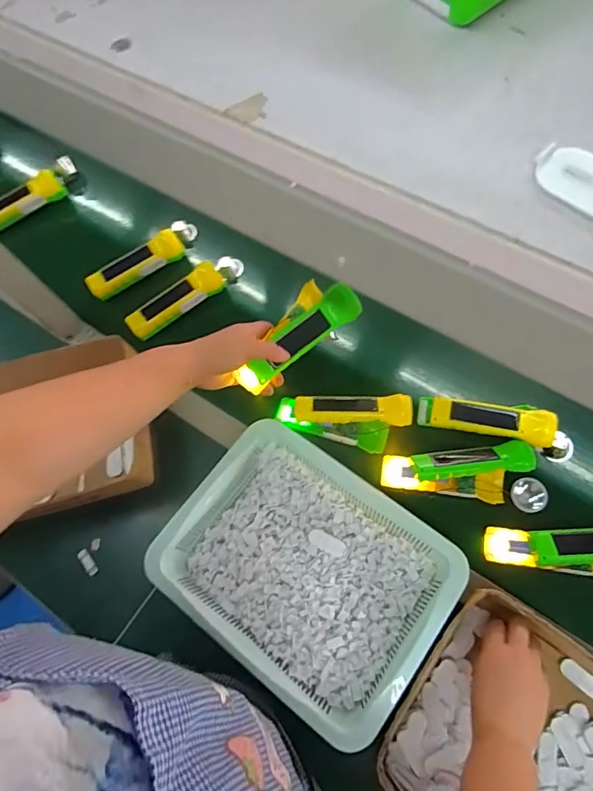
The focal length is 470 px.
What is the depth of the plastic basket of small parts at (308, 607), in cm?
56.0
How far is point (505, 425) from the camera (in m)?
0.635
